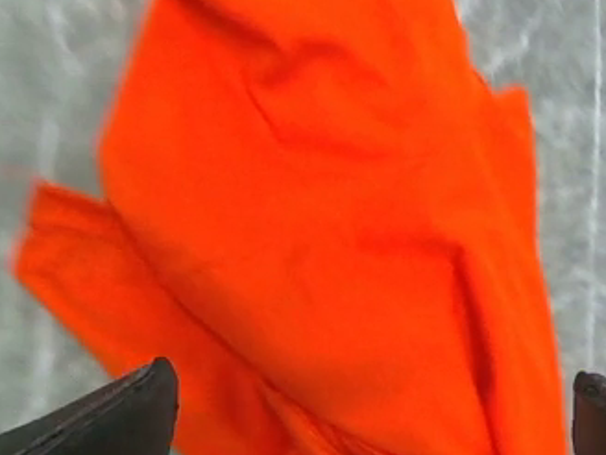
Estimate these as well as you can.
Query: The orange cloth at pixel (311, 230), left of the hand or right of it?
Result: Left, as far as I can tell.
Query: How far ahead of your fingertips is the orange cloth, counting only the way the gripper faces? Roughly is fine.
Result: 5 in.
